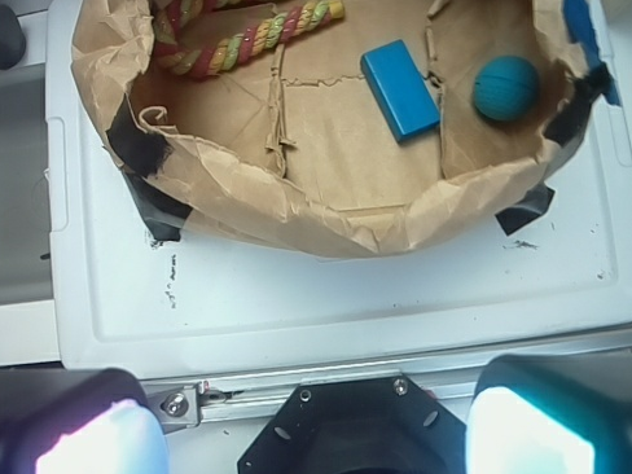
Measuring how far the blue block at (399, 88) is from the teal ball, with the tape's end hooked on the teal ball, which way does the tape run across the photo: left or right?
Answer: Left
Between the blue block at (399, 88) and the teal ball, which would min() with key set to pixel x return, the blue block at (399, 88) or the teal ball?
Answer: The blue block
